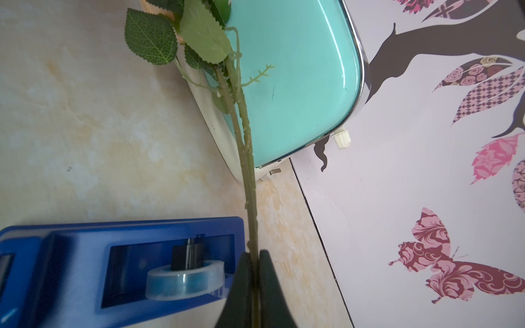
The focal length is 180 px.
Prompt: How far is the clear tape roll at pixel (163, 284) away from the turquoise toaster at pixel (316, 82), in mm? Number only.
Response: 188

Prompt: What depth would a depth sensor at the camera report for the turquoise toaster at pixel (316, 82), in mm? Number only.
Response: 170

